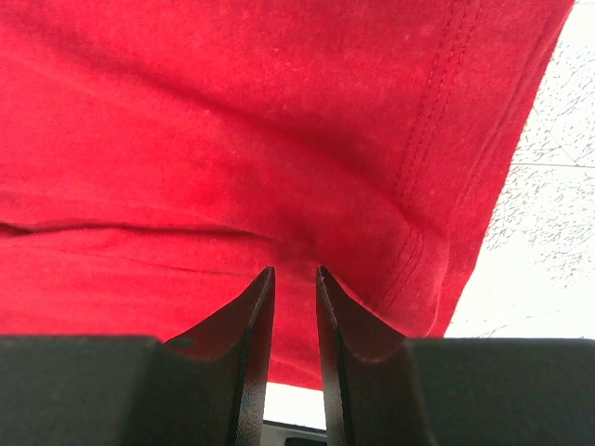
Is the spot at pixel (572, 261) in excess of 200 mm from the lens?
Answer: no
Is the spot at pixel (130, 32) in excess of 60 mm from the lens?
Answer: yes
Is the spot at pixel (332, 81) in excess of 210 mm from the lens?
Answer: no
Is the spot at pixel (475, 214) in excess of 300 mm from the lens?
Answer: no
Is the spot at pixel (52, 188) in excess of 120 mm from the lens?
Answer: yes
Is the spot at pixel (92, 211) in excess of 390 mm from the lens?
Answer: no
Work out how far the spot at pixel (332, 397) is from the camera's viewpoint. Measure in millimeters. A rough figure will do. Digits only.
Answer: 89
